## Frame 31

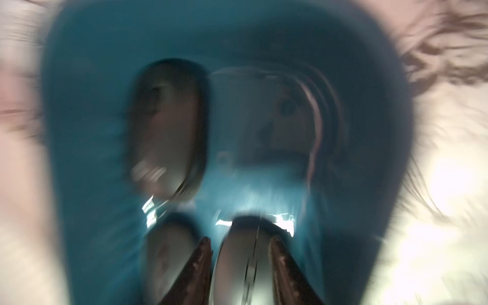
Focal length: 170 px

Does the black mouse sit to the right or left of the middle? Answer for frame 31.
left
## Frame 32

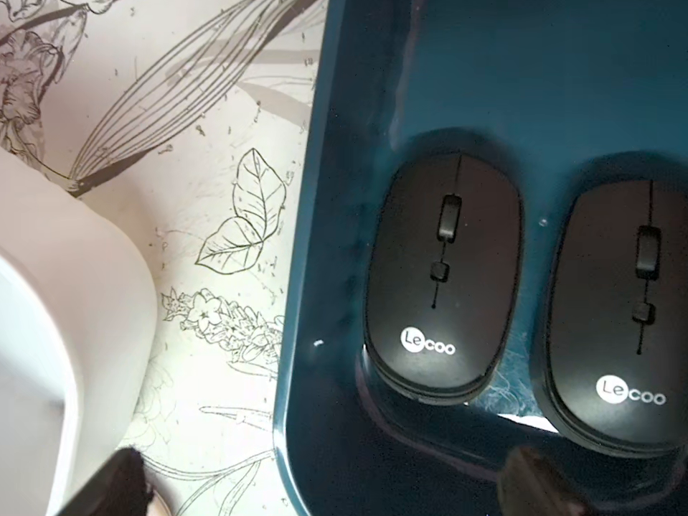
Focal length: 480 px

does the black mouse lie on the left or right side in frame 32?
right
